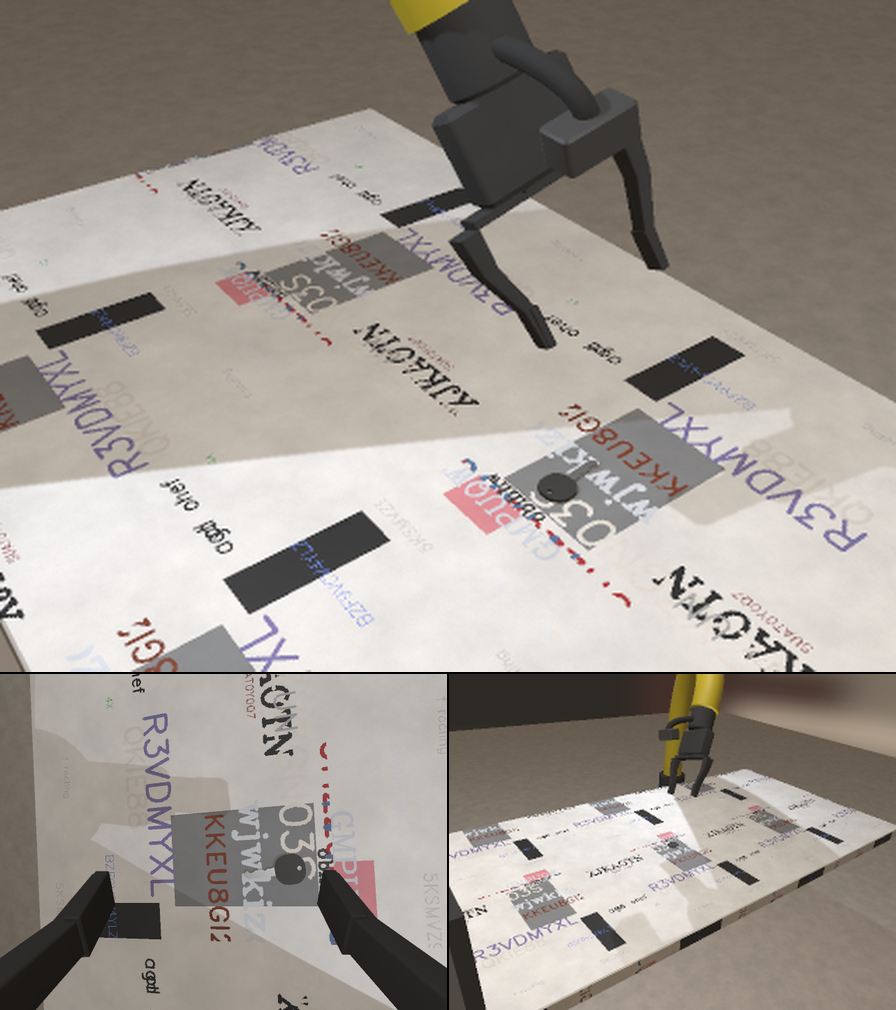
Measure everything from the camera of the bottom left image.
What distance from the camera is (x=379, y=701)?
0.231 meters

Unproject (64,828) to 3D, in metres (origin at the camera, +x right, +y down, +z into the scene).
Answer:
(-0.165, -0.014, 0.308)

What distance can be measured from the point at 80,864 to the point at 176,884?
4.24 inches

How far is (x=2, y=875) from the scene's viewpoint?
129.2 centimetres

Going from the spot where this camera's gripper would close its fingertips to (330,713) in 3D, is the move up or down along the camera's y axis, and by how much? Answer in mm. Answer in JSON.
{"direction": "up", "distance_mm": 123}

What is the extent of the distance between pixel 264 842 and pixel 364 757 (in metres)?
0.103

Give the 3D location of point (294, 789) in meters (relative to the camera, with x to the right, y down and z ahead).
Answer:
(0.059, -0.044, 0.247)

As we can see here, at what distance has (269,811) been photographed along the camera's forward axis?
0.253 metres

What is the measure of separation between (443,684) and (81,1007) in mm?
428

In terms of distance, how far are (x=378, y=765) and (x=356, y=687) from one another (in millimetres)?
66

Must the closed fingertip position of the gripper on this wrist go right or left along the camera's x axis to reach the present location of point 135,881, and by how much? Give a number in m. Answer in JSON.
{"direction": "left", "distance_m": 0.083}

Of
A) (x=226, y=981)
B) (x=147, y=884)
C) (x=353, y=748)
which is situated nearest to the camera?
(x=353, y=748)

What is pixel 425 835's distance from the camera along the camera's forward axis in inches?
8.74

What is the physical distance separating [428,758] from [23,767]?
4.827ft

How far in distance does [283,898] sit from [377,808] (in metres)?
0.103

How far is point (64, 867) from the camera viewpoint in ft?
1.011

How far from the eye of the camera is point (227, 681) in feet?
0.862

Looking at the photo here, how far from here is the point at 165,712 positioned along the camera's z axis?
279 millimetres

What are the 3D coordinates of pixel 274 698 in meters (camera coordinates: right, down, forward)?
(0.044, -0.122, 0.252)

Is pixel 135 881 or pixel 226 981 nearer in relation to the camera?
pixel 226 981

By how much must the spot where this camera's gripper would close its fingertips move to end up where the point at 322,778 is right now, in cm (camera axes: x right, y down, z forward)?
(8.4, -7.0, 12.3)

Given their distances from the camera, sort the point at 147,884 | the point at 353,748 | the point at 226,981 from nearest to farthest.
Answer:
1. the point at 353,748
2. the point at 226,981
3. the point at 147,884

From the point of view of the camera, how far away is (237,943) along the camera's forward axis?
0.851ft

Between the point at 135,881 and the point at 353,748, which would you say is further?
the point at 135,881

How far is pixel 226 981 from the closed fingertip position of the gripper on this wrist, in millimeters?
179

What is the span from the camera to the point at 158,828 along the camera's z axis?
0.280m
